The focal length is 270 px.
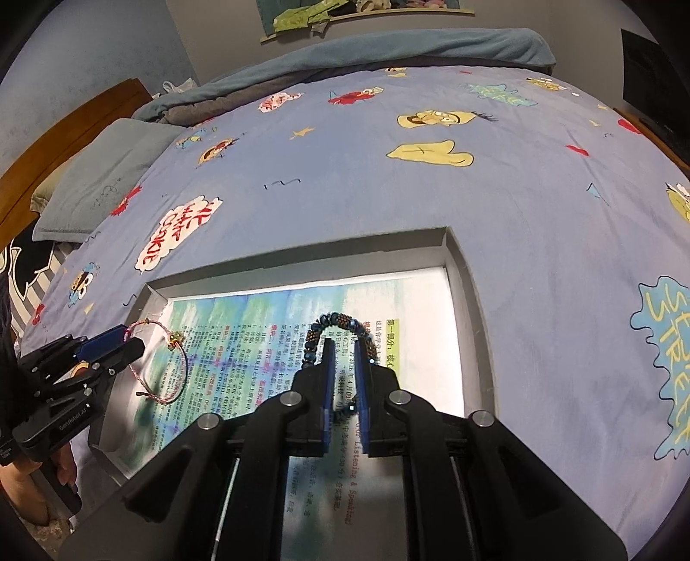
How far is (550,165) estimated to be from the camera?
0.691 ft

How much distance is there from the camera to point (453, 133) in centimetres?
29.5

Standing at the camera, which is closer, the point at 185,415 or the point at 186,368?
the point at 185,415

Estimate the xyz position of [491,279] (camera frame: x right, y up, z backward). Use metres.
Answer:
(0.100, 0.002, -0.157)

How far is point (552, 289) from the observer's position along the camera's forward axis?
137mm

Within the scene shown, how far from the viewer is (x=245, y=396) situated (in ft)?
0.51

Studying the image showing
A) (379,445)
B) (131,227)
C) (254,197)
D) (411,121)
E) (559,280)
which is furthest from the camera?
(131,227)

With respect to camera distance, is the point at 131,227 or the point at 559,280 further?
the point at 131,227

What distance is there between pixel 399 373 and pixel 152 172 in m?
0.84

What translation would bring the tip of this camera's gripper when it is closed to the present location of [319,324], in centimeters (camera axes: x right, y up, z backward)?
(-1.5, 0.9, -4.2)

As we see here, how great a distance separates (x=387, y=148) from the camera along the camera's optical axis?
0.994 feet

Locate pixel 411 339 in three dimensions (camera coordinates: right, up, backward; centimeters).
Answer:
(4.0, -3.3, -14.7)

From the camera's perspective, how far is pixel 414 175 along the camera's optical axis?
250 mm

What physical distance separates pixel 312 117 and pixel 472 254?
1.551ft

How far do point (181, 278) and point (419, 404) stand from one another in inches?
9.05

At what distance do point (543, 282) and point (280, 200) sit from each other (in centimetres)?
27.2

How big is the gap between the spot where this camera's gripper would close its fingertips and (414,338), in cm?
4.5

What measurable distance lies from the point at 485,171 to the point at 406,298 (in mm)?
178

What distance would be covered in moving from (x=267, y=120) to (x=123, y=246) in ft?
1.45

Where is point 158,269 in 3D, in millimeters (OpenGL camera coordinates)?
(-238, 17, -286)

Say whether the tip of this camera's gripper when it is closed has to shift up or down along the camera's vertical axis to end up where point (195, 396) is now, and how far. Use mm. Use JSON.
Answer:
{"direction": "down", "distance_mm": 50}

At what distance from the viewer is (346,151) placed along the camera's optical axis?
0.32 m

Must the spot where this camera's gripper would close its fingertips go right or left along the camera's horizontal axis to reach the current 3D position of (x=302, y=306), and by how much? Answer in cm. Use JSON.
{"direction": "left", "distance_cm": 2.9}

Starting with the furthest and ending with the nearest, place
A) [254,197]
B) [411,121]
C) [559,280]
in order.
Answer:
1. [411,121]
2. [254,197]
3. [559,280]

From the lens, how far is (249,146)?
46.1 cm

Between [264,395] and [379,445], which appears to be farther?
[264,395]

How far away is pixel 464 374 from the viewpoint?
122 mm
